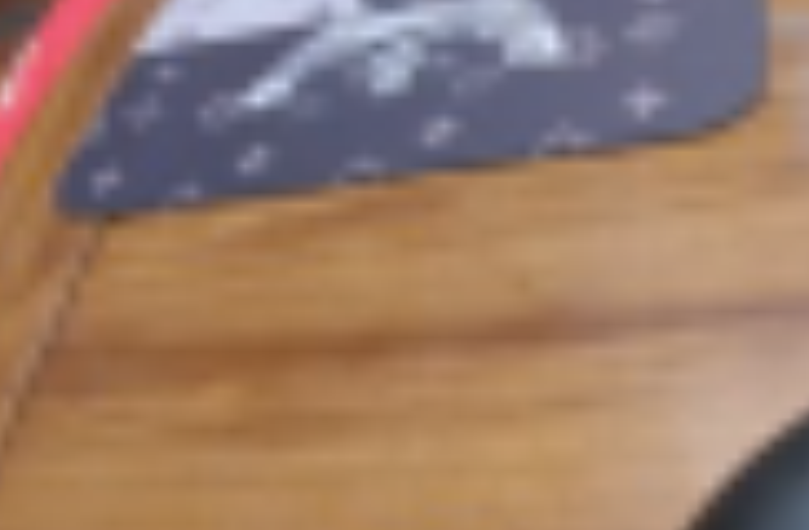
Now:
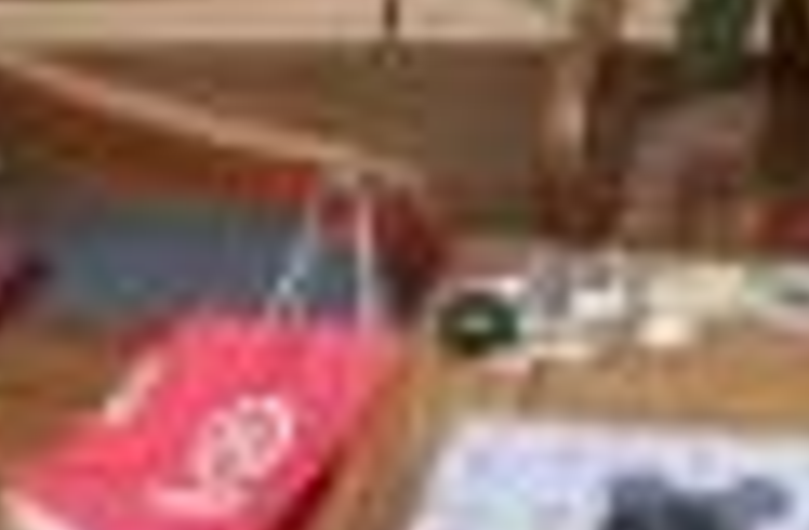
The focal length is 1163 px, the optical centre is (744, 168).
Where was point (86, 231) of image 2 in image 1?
hidden
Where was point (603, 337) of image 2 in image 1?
out of view
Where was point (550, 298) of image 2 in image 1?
out of view
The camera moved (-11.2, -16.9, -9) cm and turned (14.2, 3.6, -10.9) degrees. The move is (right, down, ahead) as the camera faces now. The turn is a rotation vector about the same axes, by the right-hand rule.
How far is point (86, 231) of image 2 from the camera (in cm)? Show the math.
Match in image 1: hidden, so can't triangulate
Depth ≈ 184.3 cm
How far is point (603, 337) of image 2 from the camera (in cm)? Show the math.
Match in image 1: out of view, so can't triangulate
Depth ≈ 67.3 cm
